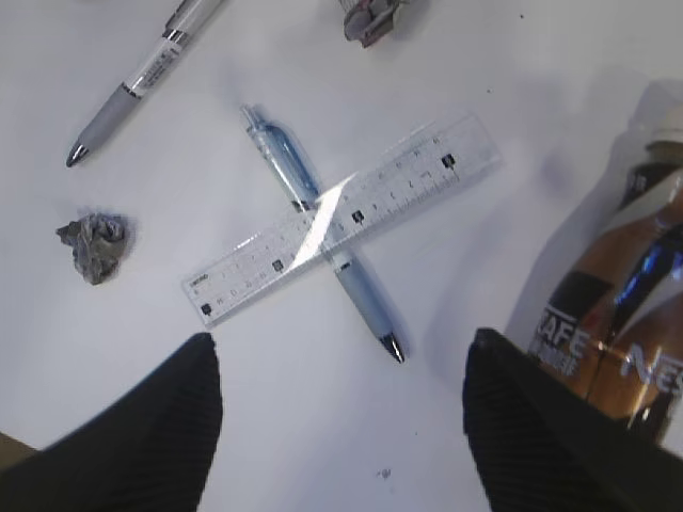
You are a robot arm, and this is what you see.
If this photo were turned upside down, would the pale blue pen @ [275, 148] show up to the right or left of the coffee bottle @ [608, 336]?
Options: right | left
right
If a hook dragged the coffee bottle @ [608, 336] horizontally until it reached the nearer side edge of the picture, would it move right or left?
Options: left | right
right
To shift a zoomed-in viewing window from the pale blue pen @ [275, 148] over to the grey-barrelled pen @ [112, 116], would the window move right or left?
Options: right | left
left
